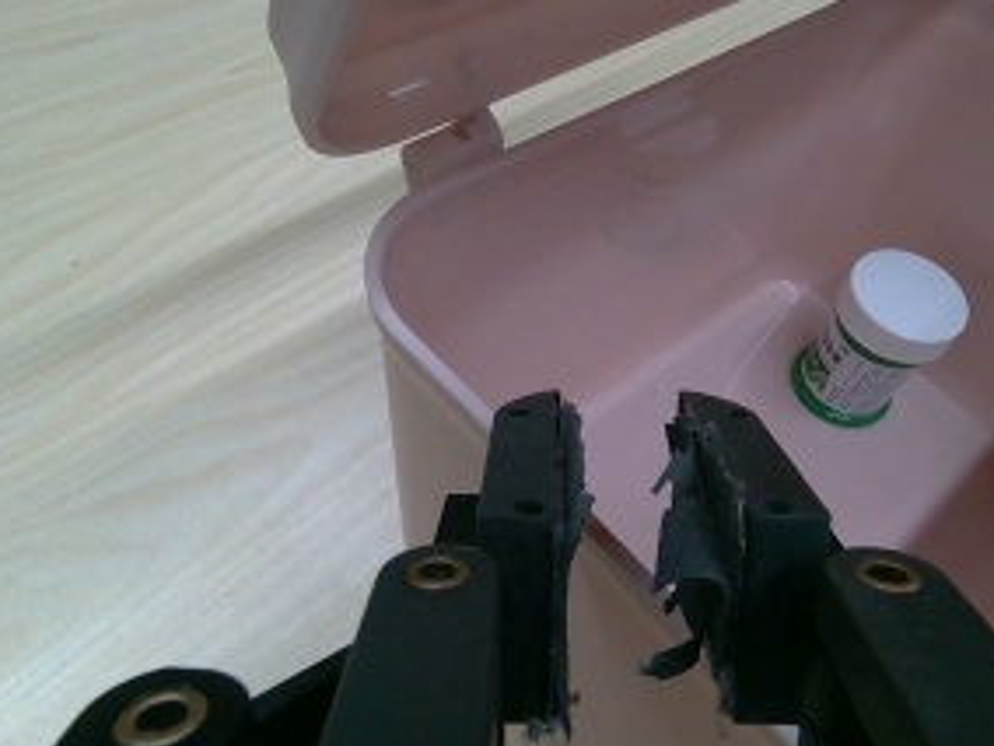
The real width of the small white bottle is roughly 33 millimetres.
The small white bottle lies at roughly 240 millimetres from the camera.
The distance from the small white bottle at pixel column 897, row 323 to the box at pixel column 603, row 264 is 100 millimetres.
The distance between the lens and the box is 211 millimetres.
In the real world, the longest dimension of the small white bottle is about 65 millimetres.
